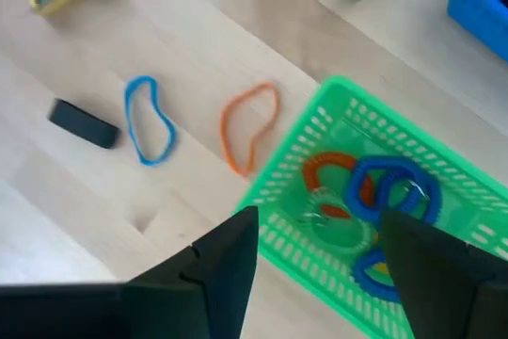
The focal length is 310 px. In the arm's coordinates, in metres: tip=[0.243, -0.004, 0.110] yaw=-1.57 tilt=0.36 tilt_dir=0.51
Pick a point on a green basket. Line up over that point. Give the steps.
Green basket: at (455, 215)
Going straight down, the gripper lands at: (337, 185)
Offset right in the image ≈ 0.084 m
Offset up in the image ≈ -0.020 m
Image right, in the arm's axes = (cos(yaw), sin(yaw)) = (cos(-1.57), sin(-1.57)) = (0.001, -1.000)
Image up, in the arm's axes = (-sin(yaw), cos(yaw)) = (1.000, 0.001)
Move = offset right × image right + offset up × image up = 0.084 × (0.001, -1.000) + (-0.020) × (1.000, 0.001) = (-0.020, -0.084) m
Target = tip + move = (0.243, -0.004) + (-0.020, -0.084) = (0.223, -0.088) m
Length of the move = √((-0.020)² + (-0.084)²) = 0.086 m
Already lined up (within 0.02 m)? 0.086 ≥ 0.02, so no
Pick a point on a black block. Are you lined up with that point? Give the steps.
Black block: at (84, 122)
Going straight down, the gripper lands at: (337, 185)
Offset right in the image ≈ -0.204 m
Offset up in the image ≈ 0.048 m
Image right, in the arm's axes = (cos(yaw), sin(yaw)) = (cos(-1.57), sin(-1.57)) = (0.001, -1.000)
Image up, in the arm's axes = (-sin(yaw), cos(yaw)) = (1.000, 0.001)
Move = offset right × image right + offset up × image up = -0.204 × (0.001, -1.000) + 0.048 × (1.000, 0.001) = (0.048, 0.204) m
Target = tip + move = (0.243, -0.004) + (0.048, 0.204) = (0.291, 0.200) m
Length of the move = √(0.048² + 0.204²) = 0.210 m
Lined up (within 0.02 m)? 0.210 ≥ 0.02, so no
